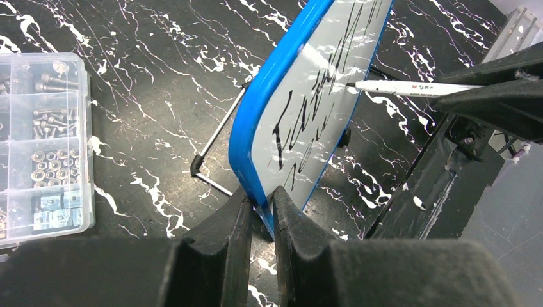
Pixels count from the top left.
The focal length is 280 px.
From the camera's view, which side of the gripper is the white marker located at (426, 89) not on, left or right? -> left
Suppose the gripper grabbed at its current spot and missed the white marker located at (426, 89); from the camera's view, was the miss to the left or right of the white marker located at (426, 89)? -> left
